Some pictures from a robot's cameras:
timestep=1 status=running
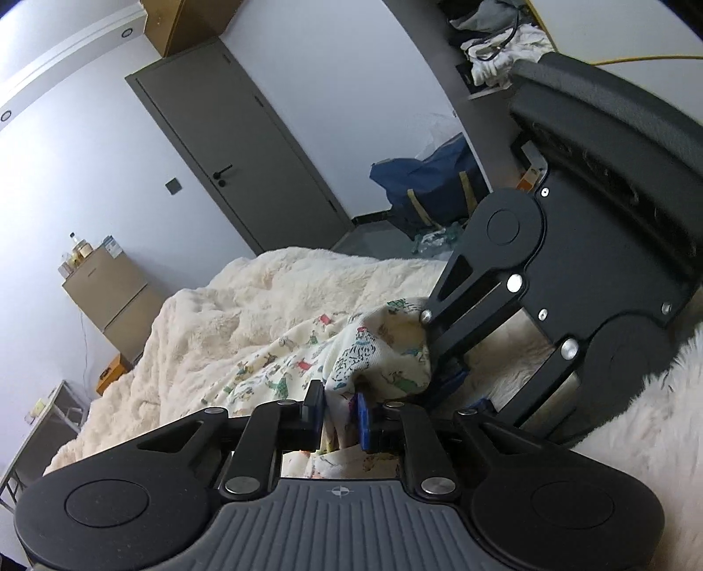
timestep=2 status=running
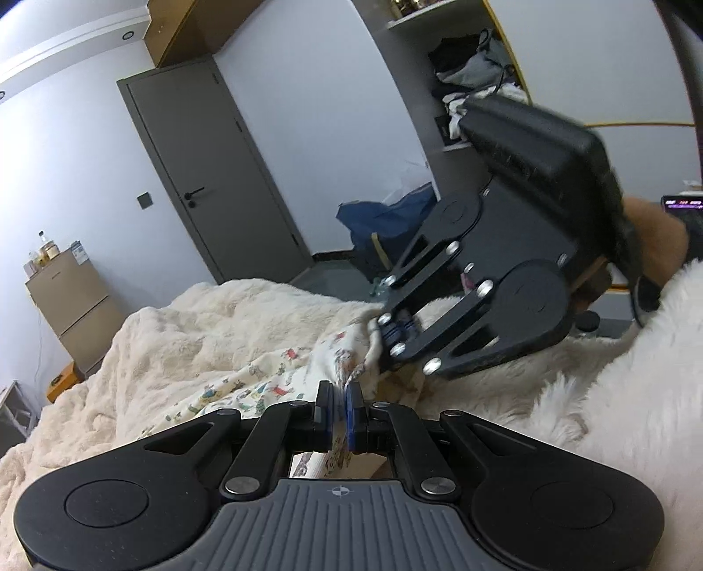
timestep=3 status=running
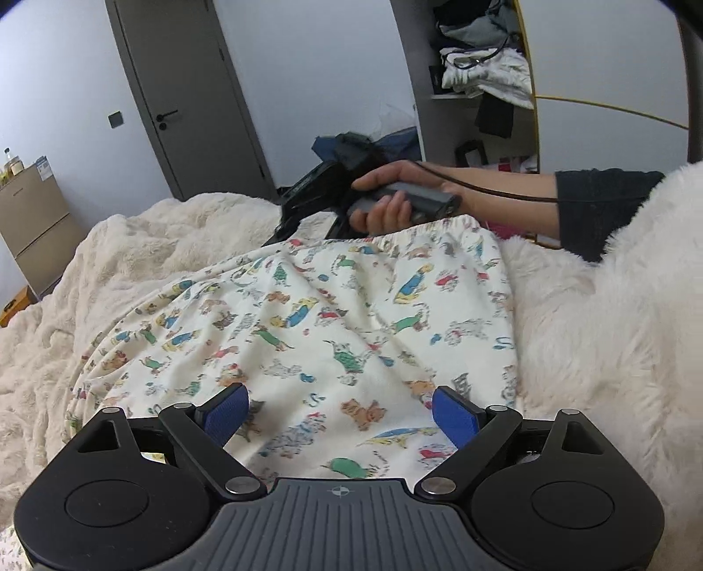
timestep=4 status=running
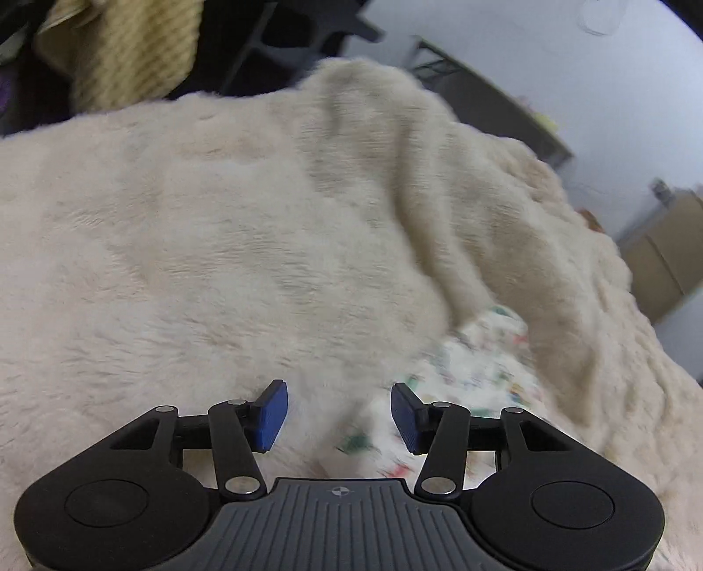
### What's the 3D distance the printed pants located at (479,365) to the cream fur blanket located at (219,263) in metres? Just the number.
0.22

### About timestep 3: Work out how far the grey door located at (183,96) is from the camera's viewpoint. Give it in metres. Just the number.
1.64

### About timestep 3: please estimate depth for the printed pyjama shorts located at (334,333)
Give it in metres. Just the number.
0.18

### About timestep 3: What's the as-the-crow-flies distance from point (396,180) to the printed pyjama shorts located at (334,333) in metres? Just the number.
0.24

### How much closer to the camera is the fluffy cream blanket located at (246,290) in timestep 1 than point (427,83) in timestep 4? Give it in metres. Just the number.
0.71

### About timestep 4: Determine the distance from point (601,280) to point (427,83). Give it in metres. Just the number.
1.59

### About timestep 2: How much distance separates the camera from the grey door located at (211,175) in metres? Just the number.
2.02

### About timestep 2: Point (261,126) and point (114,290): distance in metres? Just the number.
1.50

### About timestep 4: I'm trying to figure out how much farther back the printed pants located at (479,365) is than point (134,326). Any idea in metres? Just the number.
0.09

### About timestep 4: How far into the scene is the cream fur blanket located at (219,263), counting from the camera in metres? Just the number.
0.21

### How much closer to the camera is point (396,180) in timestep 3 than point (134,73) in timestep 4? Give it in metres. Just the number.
0.13

